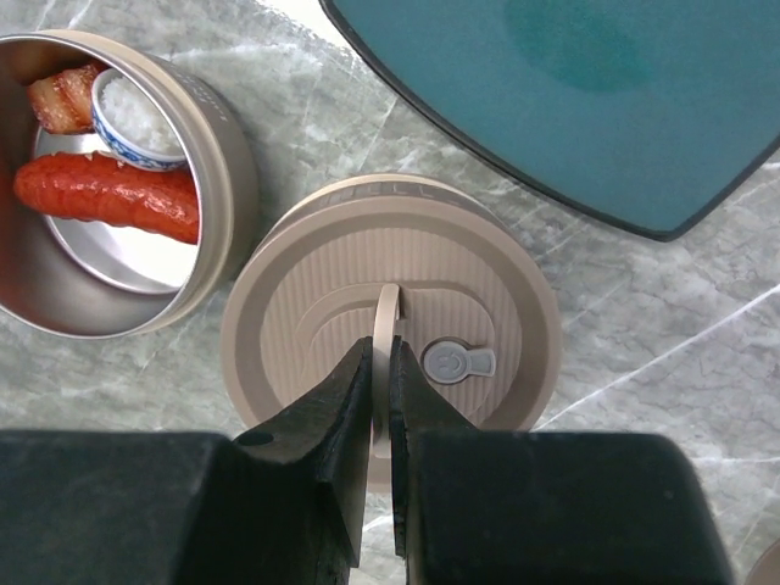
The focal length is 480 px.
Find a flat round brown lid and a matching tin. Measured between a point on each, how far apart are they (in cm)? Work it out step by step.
Flat round brown lid: pixel (464, 293), depth ≈ 15.8 cm
Matching tin: pixel (207, 184), depth ≈ 17.0 cm
Gap across the image ≈ 9.8 cm
Depth gap = 17.0 - 15.8 = 1.2 cm
Distance = √(gap across the image² + depth gap²) = √(9.8² + 1.2²) = 9.9 cm
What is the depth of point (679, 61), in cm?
17.8
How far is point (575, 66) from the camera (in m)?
0.182
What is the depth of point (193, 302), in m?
0.192
